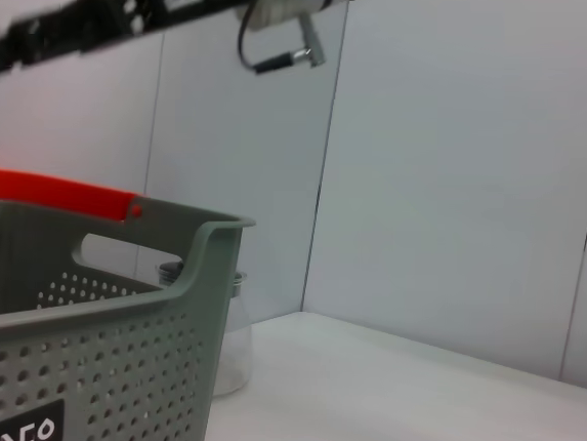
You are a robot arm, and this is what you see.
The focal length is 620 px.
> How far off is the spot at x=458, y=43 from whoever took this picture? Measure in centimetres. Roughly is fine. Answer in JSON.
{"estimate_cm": 93}
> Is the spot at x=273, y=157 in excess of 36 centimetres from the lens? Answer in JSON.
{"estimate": true}
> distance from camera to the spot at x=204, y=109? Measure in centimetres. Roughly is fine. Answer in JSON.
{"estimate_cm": 74}
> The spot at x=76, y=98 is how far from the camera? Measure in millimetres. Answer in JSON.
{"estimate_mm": 580}
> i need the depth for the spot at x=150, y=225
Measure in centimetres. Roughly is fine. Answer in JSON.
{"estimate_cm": 47}
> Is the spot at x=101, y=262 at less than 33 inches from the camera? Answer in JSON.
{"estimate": true}
